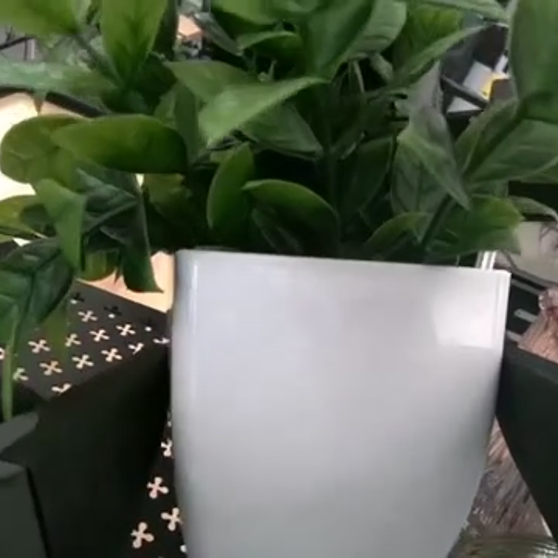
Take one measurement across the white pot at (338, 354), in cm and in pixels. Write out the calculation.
Real span ~ 5.8 cm
Edge pixels: (172, 402), (489, 421)
Span in the image = sqrt((489 - 172)**2 + (421 - 402)**2) = 318 px
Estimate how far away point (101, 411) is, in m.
0.075
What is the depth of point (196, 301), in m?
0.082
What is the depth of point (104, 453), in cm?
7.6
